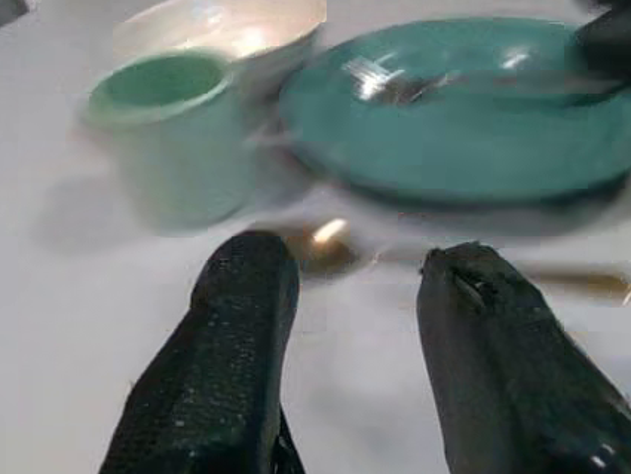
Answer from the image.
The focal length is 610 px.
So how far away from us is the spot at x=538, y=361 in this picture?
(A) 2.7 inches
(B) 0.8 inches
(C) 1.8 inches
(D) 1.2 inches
(A)
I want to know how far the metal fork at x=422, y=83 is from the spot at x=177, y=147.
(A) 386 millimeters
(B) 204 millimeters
(B)
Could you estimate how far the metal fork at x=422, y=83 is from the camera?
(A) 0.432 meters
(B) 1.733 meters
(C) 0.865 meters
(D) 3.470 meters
(A)
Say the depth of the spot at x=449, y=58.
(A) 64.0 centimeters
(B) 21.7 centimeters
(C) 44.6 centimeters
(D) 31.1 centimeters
(C)
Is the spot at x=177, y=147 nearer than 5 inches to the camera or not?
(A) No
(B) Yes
(A)
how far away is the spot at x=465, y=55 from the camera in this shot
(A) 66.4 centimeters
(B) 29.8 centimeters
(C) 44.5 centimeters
(C)
